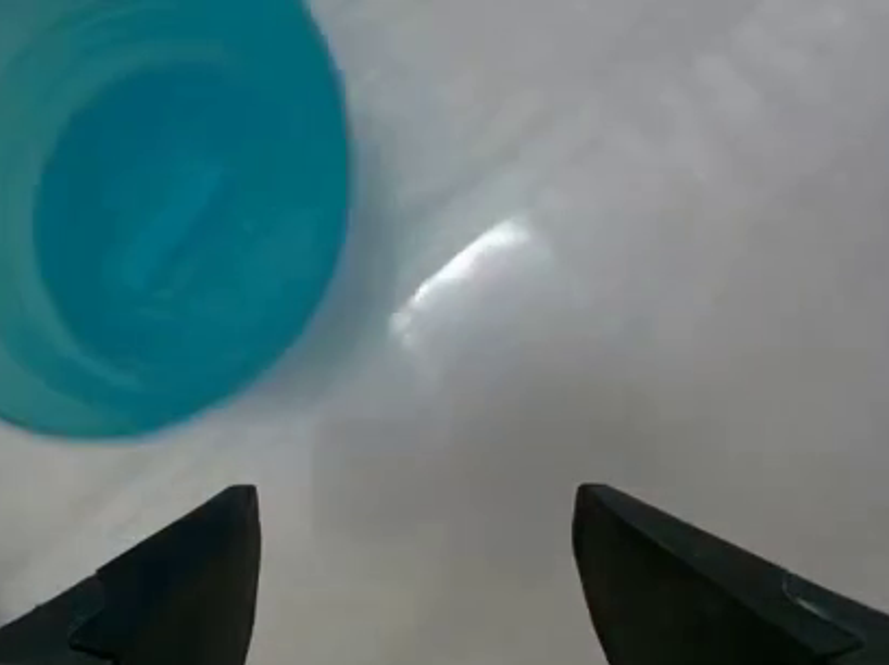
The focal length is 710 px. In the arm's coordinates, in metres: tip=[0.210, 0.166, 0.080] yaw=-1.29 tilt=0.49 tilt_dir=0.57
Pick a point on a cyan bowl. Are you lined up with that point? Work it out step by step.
Cyan bowl: at (107, 207)
Spot straight below the gripper: (435, 503)
Gap right in the picture ~ -0.096 m
Gap up in the picture ~ 0.087 m
Picture right, in the arm's axes = (cos(yaw), sin(yaw)) = (cos(-1.29), sin(-1.29)) = (0.277, -0.961)
Picture up, in the arm's axes = (-sin(yaw), cos(yaw)) = (0.961, 0.277)
Move = gap right * picture right + gap up * picture up = -0.096 * (0.277, -0.961) + 0.087 * (0.961, 0.277) = (0.057, 0.116) m
Target = tip + move = (0.210, 0.166) + (0.057, 0.116) = (0.267, 0.282) m
Distance to move = sqrt(0.057**2 + 0.116**2) = 0.129 m
Lined up (within 0.02 m)? 0.129 >= 0.02, so no
